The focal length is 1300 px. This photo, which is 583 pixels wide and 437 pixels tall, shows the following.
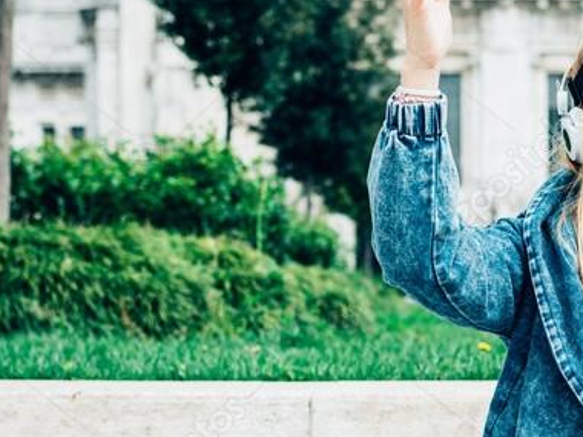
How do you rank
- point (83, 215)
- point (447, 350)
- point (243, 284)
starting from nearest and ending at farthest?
point (447, 350), point (243, 284), point (83, 215)

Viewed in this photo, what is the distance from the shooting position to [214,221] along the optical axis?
10.9 m

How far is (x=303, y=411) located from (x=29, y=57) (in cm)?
3994

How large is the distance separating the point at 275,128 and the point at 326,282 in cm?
1209

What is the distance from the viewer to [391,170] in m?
2.24

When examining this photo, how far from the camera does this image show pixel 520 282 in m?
2.47

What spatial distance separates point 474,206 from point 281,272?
16068mm

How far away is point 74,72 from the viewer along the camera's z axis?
42103mm

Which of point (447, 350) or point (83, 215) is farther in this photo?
point (83, 215)

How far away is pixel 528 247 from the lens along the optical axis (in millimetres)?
2474

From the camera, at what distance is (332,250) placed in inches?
541

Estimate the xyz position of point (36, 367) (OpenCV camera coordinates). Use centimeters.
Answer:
(-89, 53, 473)

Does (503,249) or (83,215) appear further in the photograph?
(83,215)

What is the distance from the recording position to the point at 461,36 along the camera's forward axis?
40.7m

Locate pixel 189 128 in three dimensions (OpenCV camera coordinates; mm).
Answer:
(-872, -784, 11474)

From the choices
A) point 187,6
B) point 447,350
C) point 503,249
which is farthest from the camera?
point 187,6

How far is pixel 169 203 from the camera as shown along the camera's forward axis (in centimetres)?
1078

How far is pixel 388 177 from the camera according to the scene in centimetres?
224

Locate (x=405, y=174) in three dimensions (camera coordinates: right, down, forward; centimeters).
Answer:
(20, -8, 223)

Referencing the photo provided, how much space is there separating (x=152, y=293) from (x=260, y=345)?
110cm

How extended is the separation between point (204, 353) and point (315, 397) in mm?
1629

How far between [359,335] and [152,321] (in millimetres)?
1368

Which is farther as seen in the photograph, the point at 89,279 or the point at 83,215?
the point at 83,215
